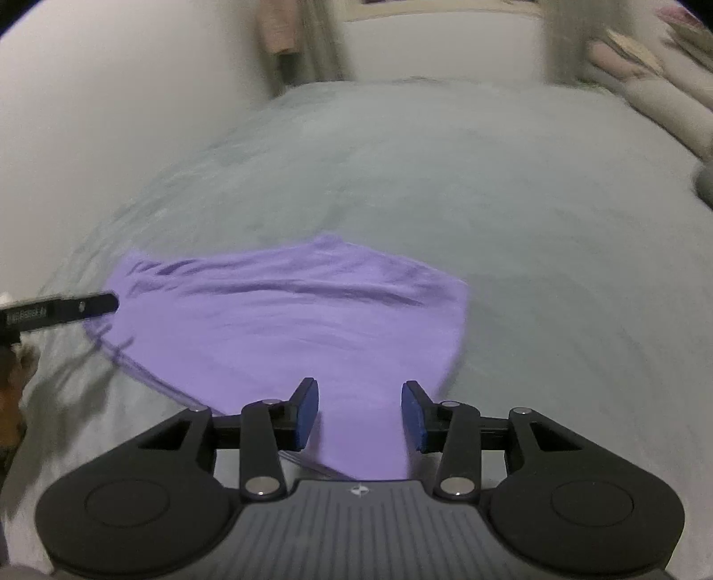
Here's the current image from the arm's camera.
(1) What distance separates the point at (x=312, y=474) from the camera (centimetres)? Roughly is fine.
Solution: 15 centimeters
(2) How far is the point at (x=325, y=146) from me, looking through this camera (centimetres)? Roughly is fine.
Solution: 55 centimeters
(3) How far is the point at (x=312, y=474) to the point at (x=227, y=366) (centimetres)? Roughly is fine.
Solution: 11 centimeters
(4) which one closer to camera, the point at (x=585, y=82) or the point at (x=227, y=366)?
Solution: The point at (x=227, y=366)
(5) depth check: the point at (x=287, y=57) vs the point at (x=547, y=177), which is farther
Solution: The point at (x=287, y=57)
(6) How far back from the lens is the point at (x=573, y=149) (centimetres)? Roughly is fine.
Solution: 42 centimeters
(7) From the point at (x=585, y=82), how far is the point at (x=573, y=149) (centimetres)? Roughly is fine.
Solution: 187 centimeters
